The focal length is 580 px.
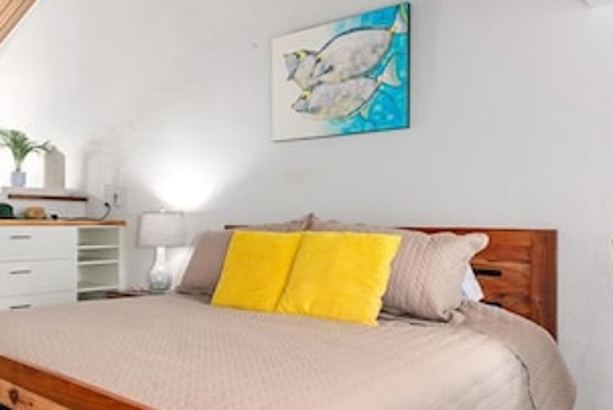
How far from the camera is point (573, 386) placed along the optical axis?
249cm

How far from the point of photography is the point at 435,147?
3.02 m

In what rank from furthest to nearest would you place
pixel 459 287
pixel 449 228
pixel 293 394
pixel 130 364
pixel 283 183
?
pixel 283 183 > pixel 449 228 > pixel 459 287 > pixel 130 364 > pixel 293 394

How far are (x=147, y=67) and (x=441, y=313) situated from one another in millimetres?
3126

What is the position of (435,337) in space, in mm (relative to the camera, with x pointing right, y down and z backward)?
(462, 482, -2128)

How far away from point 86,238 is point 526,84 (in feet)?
11.6

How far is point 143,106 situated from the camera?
449cm

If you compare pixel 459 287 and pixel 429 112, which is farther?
pixel 429 112

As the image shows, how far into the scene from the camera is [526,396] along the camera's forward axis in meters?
2.24

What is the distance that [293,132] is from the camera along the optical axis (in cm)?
355

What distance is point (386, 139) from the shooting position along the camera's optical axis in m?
3.19

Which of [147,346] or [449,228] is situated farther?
[449,228]

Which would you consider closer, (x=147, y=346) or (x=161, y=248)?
(x=147, y=346)

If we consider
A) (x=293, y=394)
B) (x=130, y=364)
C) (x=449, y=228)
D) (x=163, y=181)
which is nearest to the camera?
(x=293, y=394)

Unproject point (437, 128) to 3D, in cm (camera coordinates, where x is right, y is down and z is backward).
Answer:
(66, -39, -302)

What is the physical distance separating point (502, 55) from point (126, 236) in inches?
125

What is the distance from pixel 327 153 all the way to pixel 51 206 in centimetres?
265

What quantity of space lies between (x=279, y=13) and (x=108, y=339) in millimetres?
2433

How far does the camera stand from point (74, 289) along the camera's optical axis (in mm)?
4289

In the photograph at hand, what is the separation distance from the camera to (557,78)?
8.81 feet

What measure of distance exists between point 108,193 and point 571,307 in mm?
3575

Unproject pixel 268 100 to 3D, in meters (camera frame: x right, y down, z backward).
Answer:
(-0.25, -0.67, -3.72)

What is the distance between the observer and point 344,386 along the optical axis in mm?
1531
